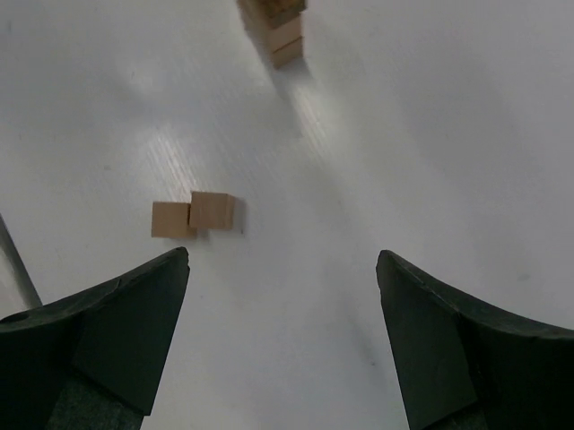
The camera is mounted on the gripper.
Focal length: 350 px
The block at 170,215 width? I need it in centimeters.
3.0 centimeters.
